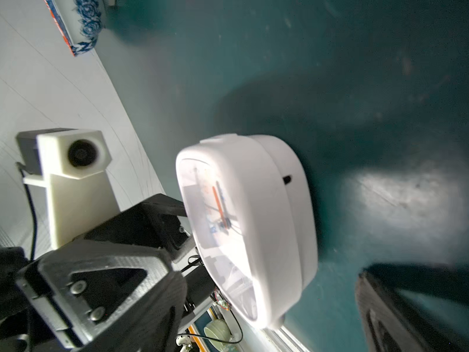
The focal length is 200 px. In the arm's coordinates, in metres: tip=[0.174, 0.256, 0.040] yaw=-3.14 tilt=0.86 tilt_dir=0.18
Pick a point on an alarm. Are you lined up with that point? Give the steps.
Alarm: pixel (253, 213)
Where the gripper would land if lowered straight down: (274, 287)
Error right in the image ≈ -0.014 m
Error up in the image ≈ 0.035 m
Image right, in the arm's axes = (cos(yaw), sin(yaw)) = (cos(-3.14), sin(-3.14)) = (-1.000, -0.002)
Image up, in the arm's axes = (-sin(yaw), cos(yaw)) = (0.002, -1.000)
Move = error right · image right + error up · image up = -0.014 · (-1.000, -0.002) + 0.035 · (0.002, -1.000) = (0.014, -0.035) m
Goal = tip + move = (0.174, 0.256) + (0.014, -0.035) = (0.188, 0.221) m
Distance to move = √(0.014² + (-0.035)²) = 0.038 m
Lined up (within 0.02 m)? 0.038 ≥ 0.02, so no
